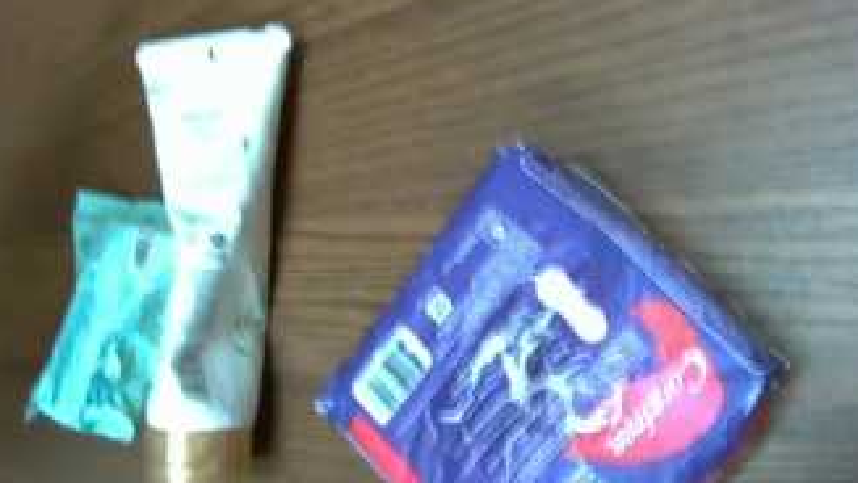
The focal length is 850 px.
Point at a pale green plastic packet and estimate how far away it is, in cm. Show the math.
Pixel: (93, 389)
Endpoints: (81, 430), (135, 200)
Size in pixels = √((135 − 81)² + (430 − 200)²) = 236 px
True size ≈ 11.8 cm
Depth = focal length × true size / size in pixels = 850 × 11.8 / 236 = 42.5 cm
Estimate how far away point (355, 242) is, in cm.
39.1
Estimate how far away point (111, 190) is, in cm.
47.3
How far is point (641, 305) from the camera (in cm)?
26.8
